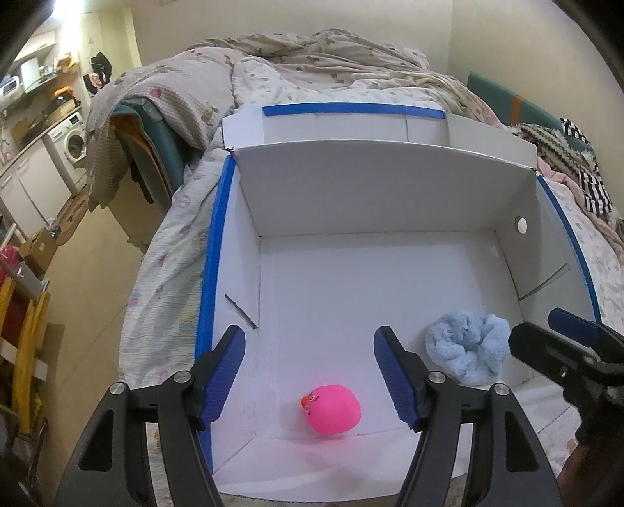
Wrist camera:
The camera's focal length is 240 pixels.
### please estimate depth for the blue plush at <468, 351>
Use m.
It's about 0.18 m away.

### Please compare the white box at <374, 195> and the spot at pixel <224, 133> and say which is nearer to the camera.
I'd say the spot at pixel <224, 133>.

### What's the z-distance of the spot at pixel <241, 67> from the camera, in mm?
659 mm from the camera.

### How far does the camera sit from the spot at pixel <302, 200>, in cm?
Close to 22 cm.

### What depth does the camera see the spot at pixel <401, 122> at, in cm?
Depth: 35 cm.

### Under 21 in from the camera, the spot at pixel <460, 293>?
yes

